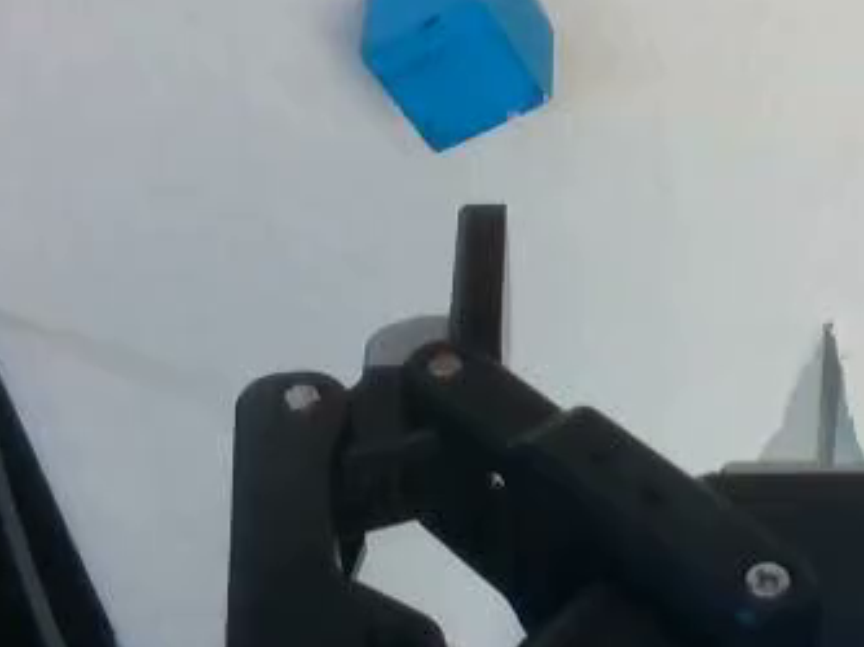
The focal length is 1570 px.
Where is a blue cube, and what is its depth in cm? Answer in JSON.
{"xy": [453, 40], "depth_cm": 53.7}
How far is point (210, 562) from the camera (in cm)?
82.9
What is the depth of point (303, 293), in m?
0.690
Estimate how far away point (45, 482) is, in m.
0.792
